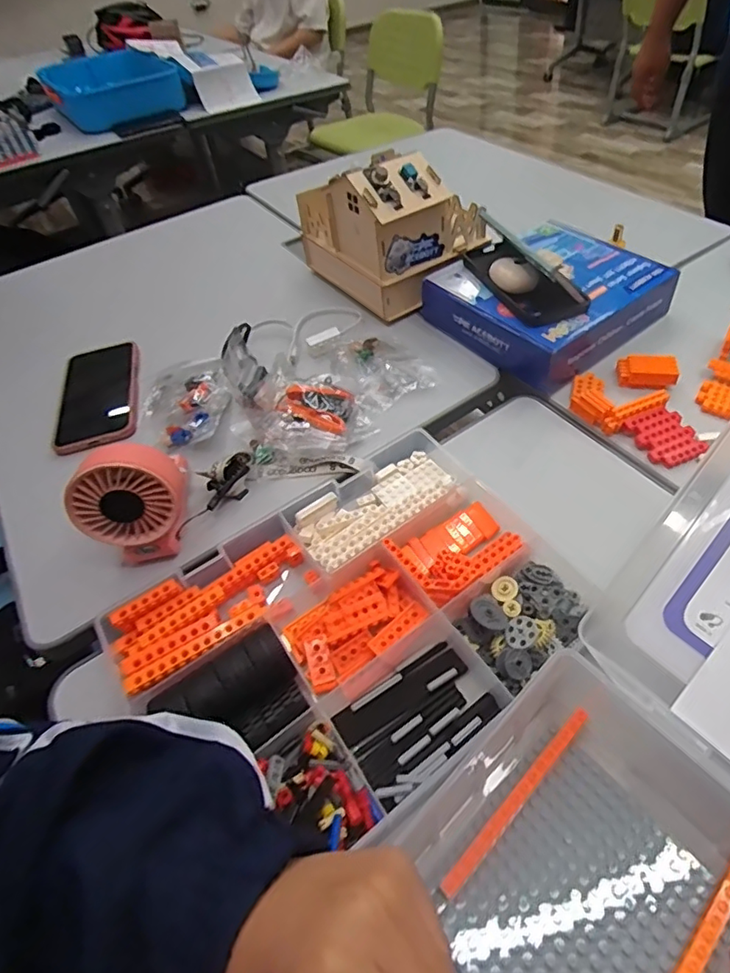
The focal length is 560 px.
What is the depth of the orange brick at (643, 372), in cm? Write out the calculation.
Edge pixels: (615, 371), (679, 373)
True size ~ 6.9 cm
Size in pixels = sqrt((679 - 615)**2 + (373 - 371)**2) = 64 px
Distance from the camera = focal length * true size / size in pixels = 560 * 6.9 / 64 = 60.4 cm
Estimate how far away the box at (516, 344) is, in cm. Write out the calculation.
Edge pixels: (420, 312), (678, 275)
True size ~ 31.1 cm
Size in pixels = sqrt((678 - 420)**2 + (312 - 275)**2) = 261 px
Distance from the camera = focal length * true size / size in pixels = 560 * 31.1 / 261 = 66.7 cm
